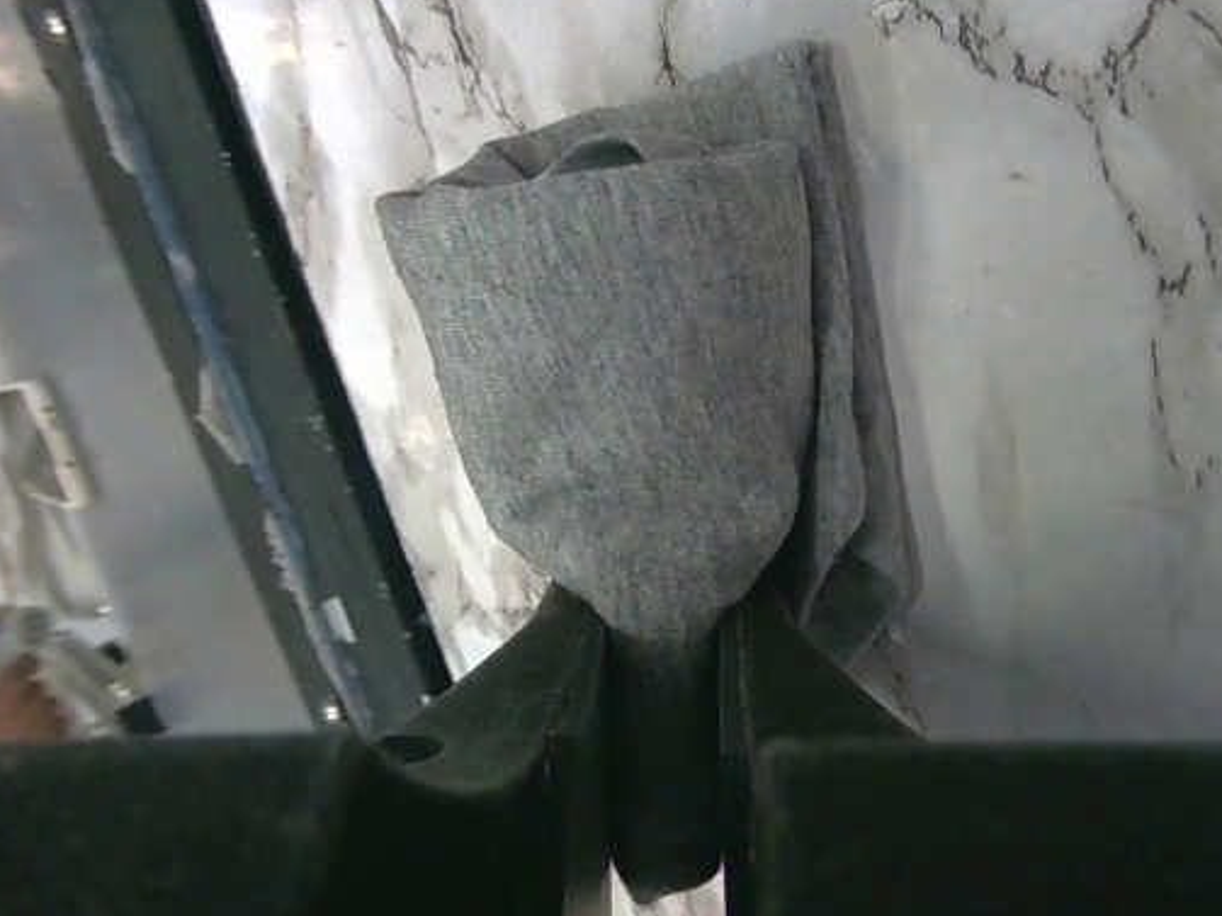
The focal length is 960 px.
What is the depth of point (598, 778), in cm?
9.7
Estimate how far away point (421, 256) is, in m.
0.104
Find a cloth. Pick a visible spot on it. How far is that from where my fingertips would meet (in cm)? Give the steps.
Where the fingertips would meet: pixel (684, 566), depth ~ 14.9 cm
Cloth: pixel (637, 283), depth ~ 9.9 cm
Ahead = object depth - fingertip depth = 9.9 - 14.9 = -5.0 cm
Right of the fingertips ~ -0.3 cm
Down from the fingertips ~ -3.6 cm
Distance = sqrt(ahead**2 + right**2 + down**2) = sqrt((-5.0)**2 + (-0.3)**2 + (-3.6)**2) = 6.2 cm
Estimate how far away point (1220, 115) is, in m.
0.083
